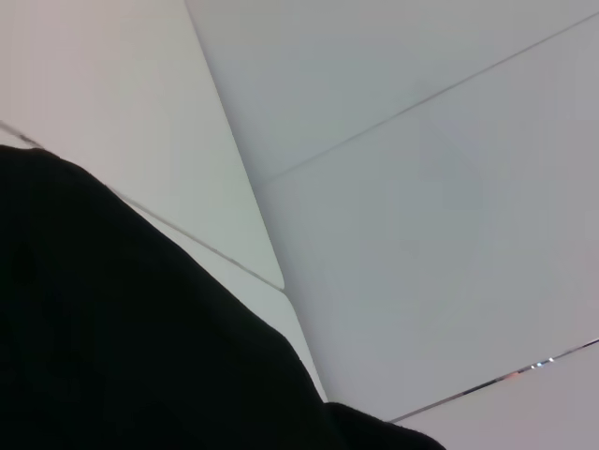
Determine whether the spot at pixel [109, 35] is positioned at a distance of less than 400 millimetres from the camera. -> no
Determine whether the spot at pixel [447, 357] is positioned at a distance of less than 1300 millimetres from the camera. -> yes
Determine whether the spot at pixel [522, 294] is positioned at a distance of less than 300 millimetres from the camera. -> no
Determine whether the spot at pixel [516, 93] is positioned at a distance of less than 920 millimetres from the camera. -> yes
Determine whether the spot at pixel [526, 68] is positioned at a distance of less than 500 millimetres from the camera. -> no
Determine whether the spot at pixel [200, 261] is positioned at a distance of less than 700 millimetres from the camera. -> yes
